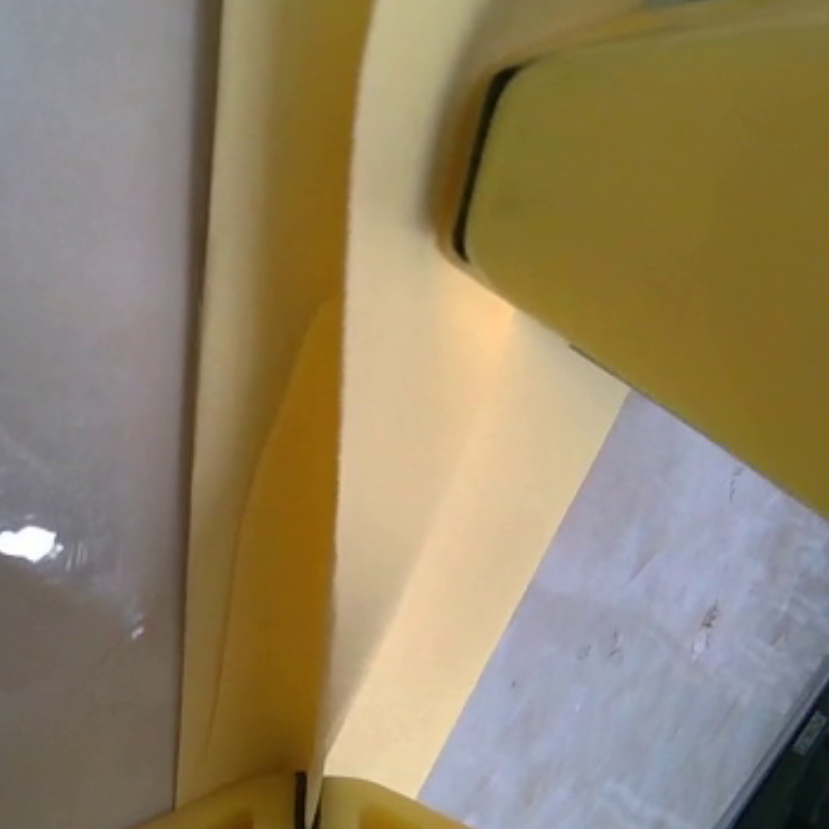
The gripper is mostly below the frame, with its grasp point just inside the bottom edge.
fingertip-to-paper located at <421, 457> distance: 3.9 centimetres
